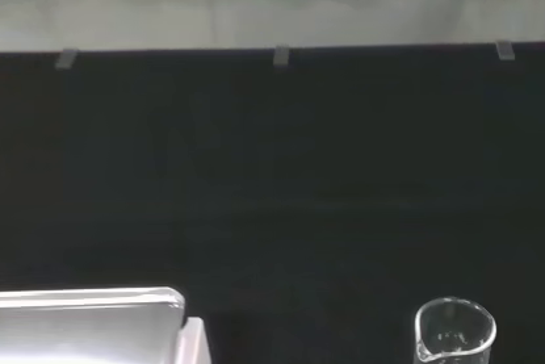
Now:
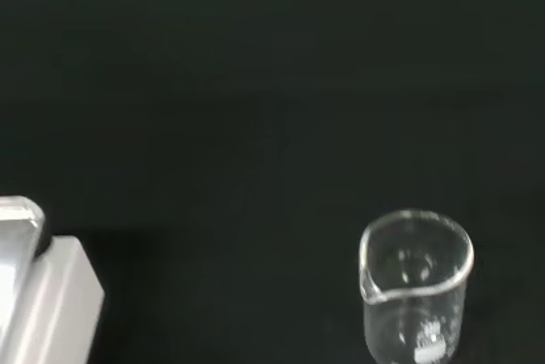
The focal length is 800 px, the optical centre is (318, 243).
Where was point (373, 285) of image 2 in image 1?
[426, 350]
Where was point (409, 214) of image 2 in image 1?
[449, 300]
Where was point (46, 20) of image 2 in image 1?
[140, 153]
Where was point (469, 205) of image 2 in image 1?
[482, 298]
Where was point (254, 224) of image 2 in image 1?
[318, 311]
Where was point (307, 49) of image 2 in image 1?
[347, 177]
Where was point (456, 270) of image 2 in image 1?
[482, 342]
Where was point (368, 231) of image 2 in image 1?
[420, 310]
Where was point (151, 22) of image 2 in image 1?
[224, 156]
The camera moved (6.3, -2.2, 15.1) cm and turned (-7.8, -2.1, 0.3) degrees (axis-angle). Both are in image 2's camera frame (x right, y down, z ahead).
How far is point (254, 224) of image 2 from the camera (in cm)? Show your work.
In image 1: (318, 311)
Lens distortion: small
With the camera's turn undone = (318, 311) rotated by (7.8, 2.1, -0.3) degrees = (347, 202)
Disparity in x = 347 − 254 = 93 px
Pixels from centre = 347 − 318 = 29 px
Depth = (focal length × move right − pixels from centre × move ahead) ÷ disparity = (800 × 6.3 − 29 × 15.1) ÷ 93 = (5040 − 437.9) ÷ 93 = 4602.1 ÷ 93 = 49.5 cm
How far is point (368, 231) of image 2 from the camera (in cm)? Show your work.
In image 1: (420, 310)
Lens distortion: small
With the camera's turn undone = (420, 310) rotated by (7.8, 2.1, -0.3) degrees = (450, 200)
Disparity in x = 450 − 368 = 82 px
Pixels from centre = 450 − 318 = 132 px
Depth = (focal length × move right − pixels from centre × move ahead) ÷ disparity = (800 × 6.3 − 132 × 15.1) ÷ 82 = (5040 − 1993.2) ÷ 82 = 3046.8 ÷ 82 = 37.2 cm
